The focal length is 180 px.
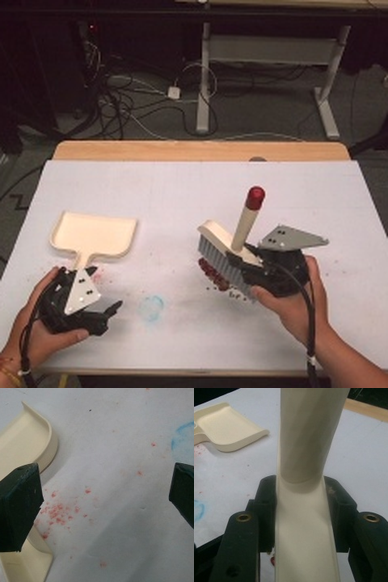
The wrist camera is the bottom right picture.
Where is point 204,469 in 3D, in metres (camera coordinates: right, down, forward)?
(-0.143, -0.026, 0.285)

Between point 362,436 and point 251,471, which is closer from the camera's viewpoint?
point 251,471

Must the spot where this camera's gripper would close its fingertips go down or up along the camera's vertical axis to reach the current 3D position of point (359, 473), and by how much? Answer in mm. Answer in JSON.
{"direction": "up", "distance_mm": 24}

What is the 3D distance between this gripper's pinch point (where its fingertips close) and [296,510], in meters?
0.027

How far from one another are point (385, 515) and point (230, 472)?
229 mm

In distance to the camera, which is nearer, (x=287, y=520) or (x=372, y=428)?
(x=287, y=520)

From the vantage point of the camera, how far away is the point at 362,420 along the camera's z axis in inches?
14.84

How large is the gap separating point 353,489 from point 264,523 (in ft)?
0.664

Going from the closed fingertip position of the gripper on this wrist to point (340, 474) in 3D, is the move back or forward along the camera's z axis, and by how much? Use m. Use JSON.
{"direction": "forward", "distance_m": 0.160}

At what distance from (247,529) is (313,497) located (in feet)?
0.131

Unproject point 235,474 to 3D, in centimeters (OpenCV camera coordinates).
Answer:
(-8.8, -1.7, 27.6)

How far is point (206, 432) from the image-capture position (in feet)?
1.173

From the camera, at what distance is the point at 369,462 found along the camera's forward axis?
29.2 cm

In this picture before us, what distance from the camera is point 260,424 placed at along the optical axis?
37.4 centimetres

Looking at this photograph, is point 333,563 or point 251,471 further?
point 251,471

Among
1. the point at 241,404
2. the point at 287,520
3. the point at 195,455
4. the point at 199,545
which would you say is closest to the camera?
the point at 287,520

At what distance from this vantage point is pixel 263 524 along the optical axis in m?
0.078

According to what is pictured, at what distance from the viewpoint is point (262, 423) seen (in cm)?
38.0

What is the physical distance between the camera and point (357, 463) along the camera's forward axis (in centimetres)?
28.9

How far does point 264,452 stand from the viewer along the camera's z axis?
0.311 metres

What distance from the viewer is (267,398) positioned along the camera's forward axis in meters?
0.464

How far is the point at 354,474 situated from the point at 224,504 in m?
0.197

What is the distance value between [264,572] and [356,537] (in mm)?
138

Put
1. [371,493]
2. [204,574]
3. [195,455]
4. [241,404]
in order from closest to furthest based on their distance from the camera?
[204,574]
[371,493]
[195,455]
[241,404]

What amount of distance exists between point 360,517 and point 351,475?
209 mm

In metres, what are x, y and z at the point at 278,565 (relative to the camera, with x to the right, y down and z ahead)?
(-0.005, 0.032, 0.069)

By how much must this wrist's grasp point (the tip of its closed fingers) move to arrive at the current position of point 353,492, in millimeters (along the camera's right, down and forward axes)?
(84, 3, 137)
